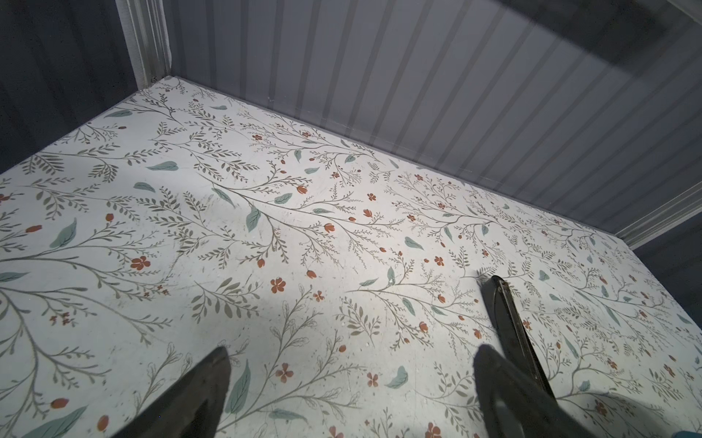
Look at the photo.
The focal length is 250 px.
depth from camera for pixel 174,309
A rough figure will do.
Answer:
about 0.22 metres
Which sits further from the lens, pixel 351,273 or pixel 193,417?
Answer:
pixel 351,273
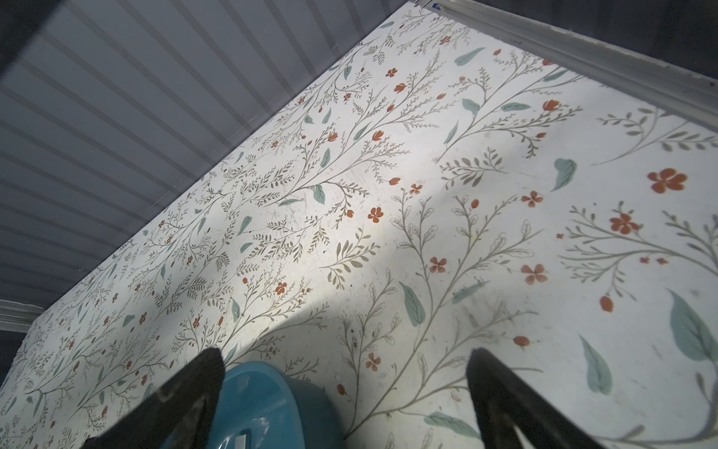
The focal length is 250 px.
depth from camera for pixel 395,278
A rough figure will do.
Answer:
about 0.22 metres
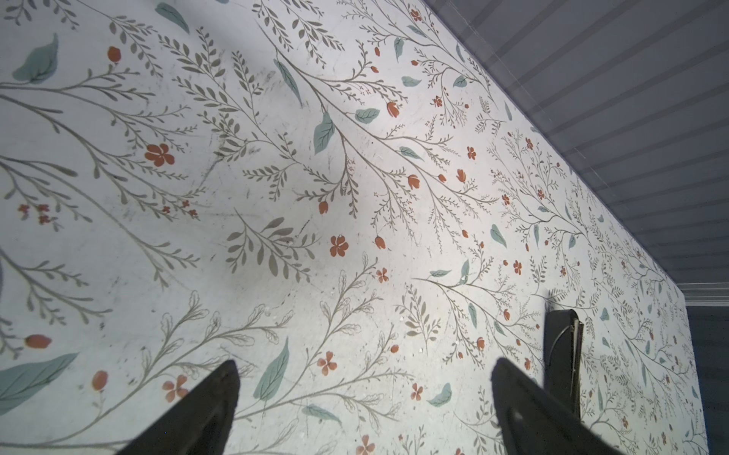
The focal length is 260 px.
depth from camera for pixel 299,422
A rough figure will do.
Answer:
about 0.17 metres
